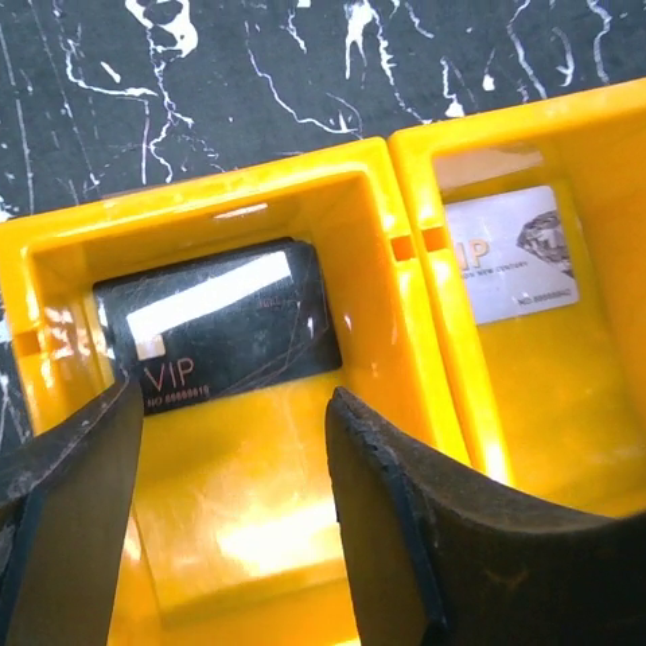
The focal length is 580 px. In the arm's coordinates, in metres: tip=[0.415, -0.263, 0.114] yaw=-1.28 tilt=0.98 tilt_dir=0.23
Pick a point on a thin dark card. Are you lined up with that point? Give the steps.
Thin dark card: at (218, 330)
Where the gripper would land if lowered straight down: (211, 393)
Gap right in the image ≈ 0.002 m
Gap up in the image ≈ 0.025 m
Image right, in the arm's axes = (cos(yaw), sin(yaw)) = (cos(-1.28), sin(-1.28)) = (0.287, -0.958)
Image up, in the arm's axes = (-sin(yaw), cos(yaw)) = (0.958, 0.287)
Move = gap right × image right + gap up × image up = 0.002 × (0.287, -0.958) + 0.025 × (0.958, 0.287) = (0.025, 0.005) m
Target = tip + move = (0.415, -0.263) + (0.025, 0.005) = (0.440, -0.258) m
Length of the move = √(0.025² + 0.005²) = 0.025 m
Lined up (within 0.02 m)? 0.025 ≥ 0.02, so no
